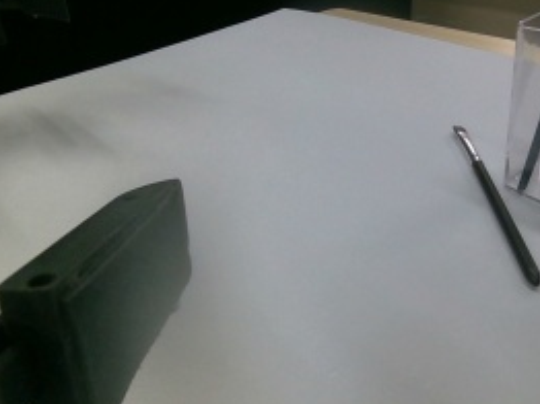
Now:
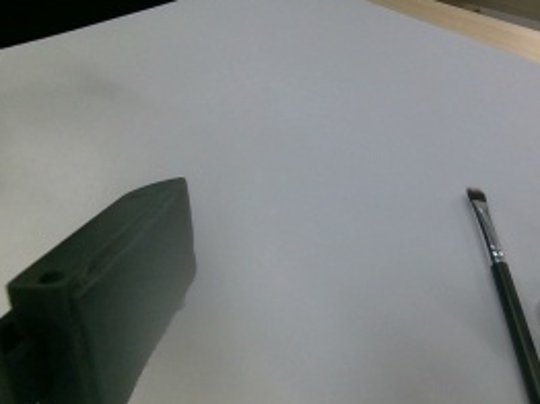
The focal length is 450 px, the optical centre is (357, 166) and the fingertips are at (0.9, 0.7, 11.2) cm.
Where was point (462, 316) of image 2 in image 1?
[454, 191]
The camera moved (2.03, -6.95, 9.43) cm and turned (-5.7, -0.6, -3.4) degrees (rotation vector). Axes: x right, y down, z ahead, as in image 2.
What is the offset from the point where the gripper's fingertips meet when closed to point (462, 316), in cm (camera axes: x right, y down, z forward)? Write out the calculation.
Match in image 1: (454, 191)
Lens distortion: small
Without the rotation = (454, 191) rotated by (5.7, 0.6, 3.4) degrees = (458, 152)
Shift in y = 152 − 316 = -164 px
Pixels from centre = 152 − 166 = -14 px
Depth = (focal length × move down − pixels from centre × move ahead) ÷ shift = (450 × (-6.95) − (-14) × 9.43) ÷ (-164) = (-3127.5 − (-132.02)) ÷ (-164) = -2995.48 ÷ (-164) = 18.3 cm
Right of the camera = (x − centre x) × depth ÷ focal length = (462 − 357) × 18.3 ÷ 450 = 4.3 cm
Down from the camera = (y − centre y) × depth ÷ focal length = (316 − 166) × 18.3 ÷ 450 = 6.1 cm
Offset = (right, down, depth) − fingertips = (4.3, 6.1, 18.3) − (0.9, 0.7, 11.2) = (3.4, 5.4, 7.1) cm
Would the fingertips close on that exact spot? no
